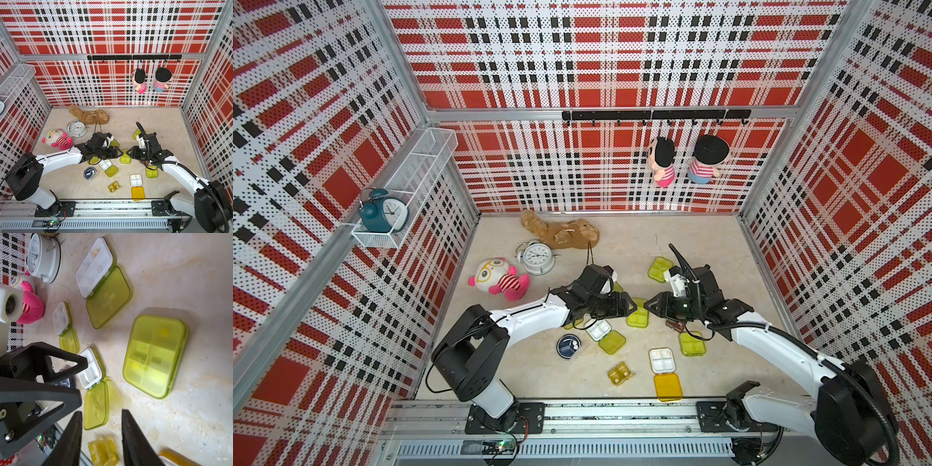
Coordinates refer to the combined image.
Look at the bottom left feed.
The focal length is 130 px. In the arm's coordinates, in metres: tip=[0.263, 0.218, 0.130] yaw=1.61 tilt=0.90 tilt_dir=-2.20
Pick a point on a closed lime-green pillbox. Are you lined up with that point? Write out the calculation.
Closed lime-green pillbox: pixel (154, 356)
Spot straight below the gripper: (156, 393)
Gap right in the picture ≈ 0.000 m
Gap up in the picture ≈ 0.044 m
Picture right, in the arm's axes = (cos(yaw), sin(yaw)) = (cos(1.61), sin(1.61)) = (-0.039, 0.999)
Picture up, in the arm's axes = (-sin(yaw), cos(yaw)) = (-0.999, -0.039)
Move = gap right × picture right + gap up × picture up = 0.000 × (-0.039, 0.999) + 0.044 × (-0.999, -0.039) = (-0.044, -0.002) m
Target = tip + move = (0.263, 0.218) + (-0.044, -0.002) = (0.219, 0.216) m
Distance to move = √((-0.044)² + (-0.002)²) = 0.044 m
Lined up (within 0.02 m)? 0.044 ≥ 0.02, so no
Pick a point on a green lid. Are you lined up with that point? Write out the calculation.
Green lid: pixel (96, 406)
Spot straight below the gripper: (156, 393)
Gap right in the picture ≈ -0.105 m
Gap up in the picture ≈ -0.042 m
Picture right, in the arm's axes = (cos(yaw), sin(yaw)) = (cos(1.61), sin(1.61)) = (-0.039, 0.999)
Picture up, in the arm's axes = (-sin(yaw), cos(yaw)) = (-0.999, -0.039)
Move = gap right × picture right + gap up × picture up = -0.105 × (-0.039, 0.999) + (-0.042) × (-0.999, -0.039) = (0.046, -0.103) m
Target = tip + move = (0.263, 0.218) + (0.046, -0.103) = (0.309, 0.115) m
Distance to move = √(0.046² + (-0.103)²) = 0.113 m
Lined up (within 0.02 m)? 0.113 ≥ 0.02, so no
